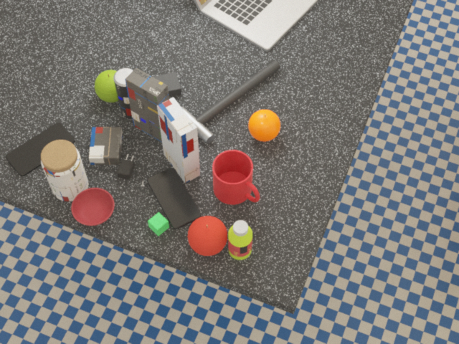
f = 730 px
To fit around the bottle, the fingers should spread 0.05 meters.
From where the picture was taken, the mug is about 1.66 meters away.
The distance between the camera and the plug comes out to 1.64 meters.
